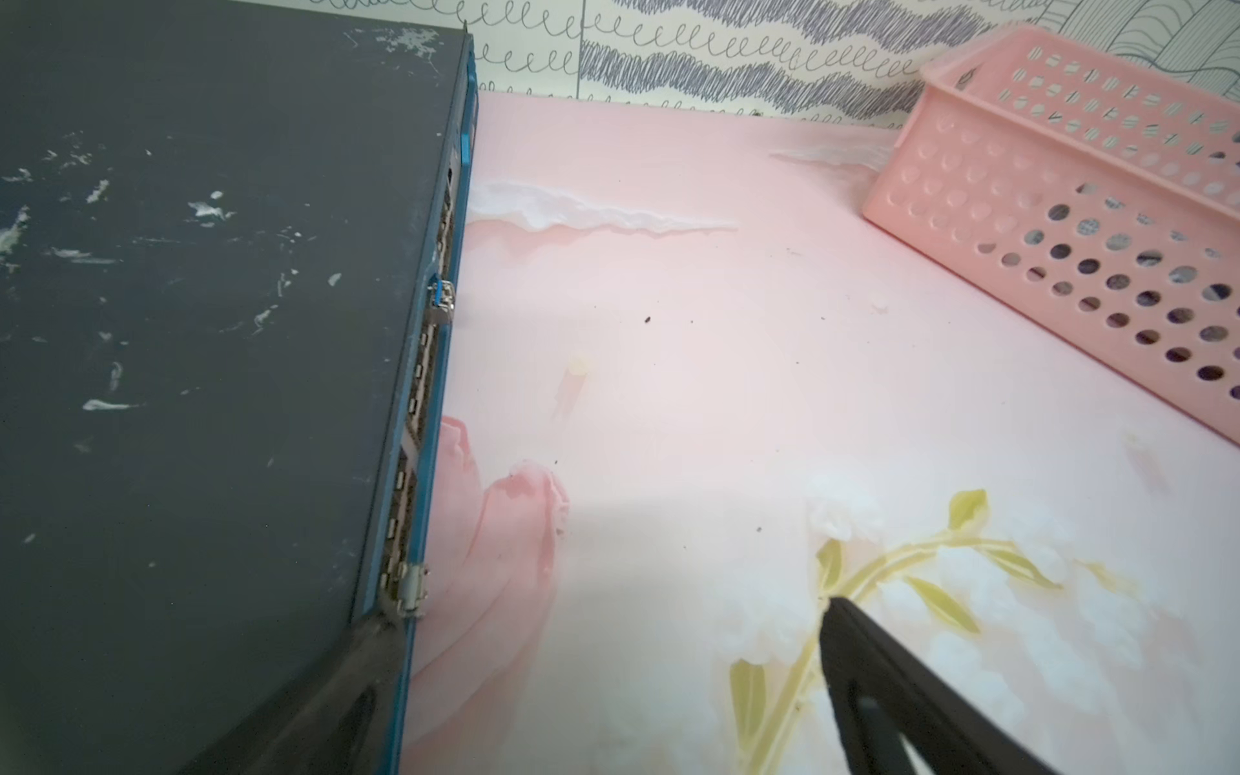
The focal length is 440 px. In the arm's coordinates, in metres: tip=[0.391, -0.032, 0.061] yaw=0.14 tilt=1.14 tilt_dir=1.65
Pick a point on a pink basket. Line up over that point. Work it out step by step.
Pink basket: pixel (1061, 179)
Where the gripper would land: (591, 661)
Error right in the image ≈ 0.237 m
Error up in the image ≈ 0.201 m
Image right, in the arm's axes = (cos(yaw), sin(yaw)) = (cos(0.14), sin(0.14)) = (0.990, 0.140)
Image up, in the arm's axes = (-sin(yaw), cos(yaw)) = (-0.140, 0.990)
Move = error right · image right + error up · image up = 0.237 · (0.990, 0.140) + 0.201 · (-0.140, 0.990) = (0.206, 0.232) m
Target = tip + move = (0.391, -0.032) + (0.206, 0.232) = (0.597, 0.200) m
Length of the move = √(0.206² + 0.232²) = 0.310 m
Lined up to begin with (within 0.02 m)? 0.310 ≥ 0.02, so no
